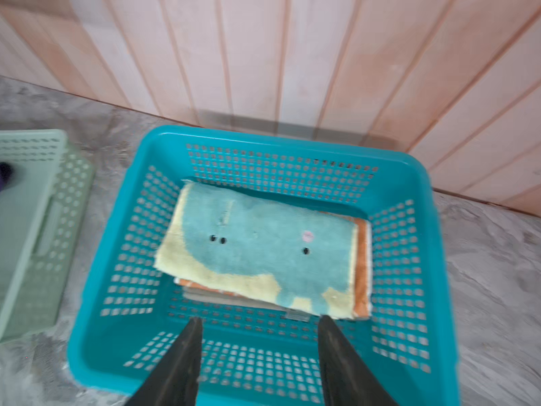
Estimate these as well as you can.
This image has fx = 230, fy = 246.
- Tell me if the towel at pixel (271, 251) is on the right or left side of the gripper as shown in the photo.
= right
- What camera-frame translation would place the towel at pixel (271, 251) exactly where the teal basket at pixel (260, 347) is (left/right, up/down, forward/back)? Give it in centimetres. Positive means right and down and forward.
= [-1.5, +10.7, -2.3]
